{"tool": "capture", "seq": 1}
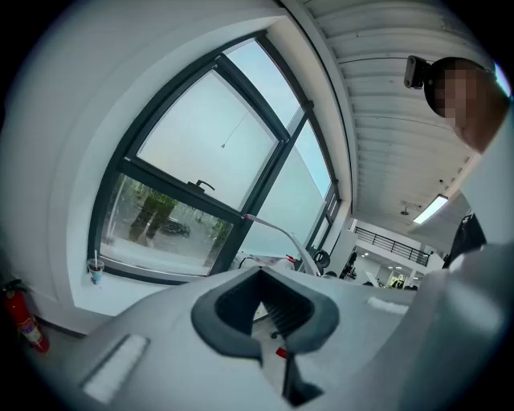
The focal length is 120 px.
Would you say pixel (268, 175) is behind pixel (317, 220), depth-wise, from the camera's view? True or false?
false
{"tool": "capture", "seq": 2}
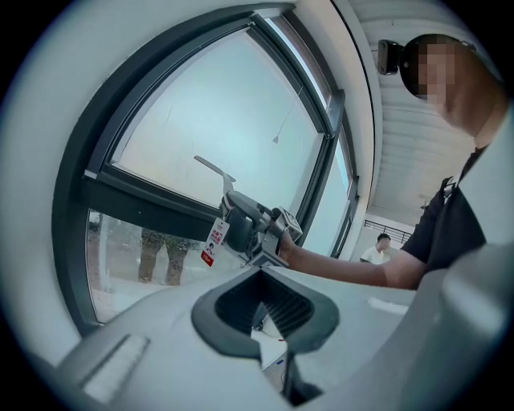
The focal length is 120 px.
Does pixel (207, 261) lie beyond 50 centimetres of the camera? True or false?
false
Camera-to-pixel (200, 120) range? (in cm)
30 centimetres
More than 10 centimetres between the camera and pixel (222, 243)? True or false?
true
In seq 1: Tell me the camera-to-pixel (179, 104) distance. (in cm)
51 centimetres
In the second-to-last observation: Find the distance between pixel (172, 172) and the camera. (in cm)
61 centimetres
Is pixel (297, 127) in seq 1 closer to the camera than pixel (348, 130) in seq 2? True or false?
true
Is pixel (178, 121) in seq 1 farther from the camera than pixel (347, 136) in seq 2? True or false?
false
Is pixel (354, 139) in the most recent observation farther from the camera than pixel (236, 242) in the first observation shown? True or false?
true
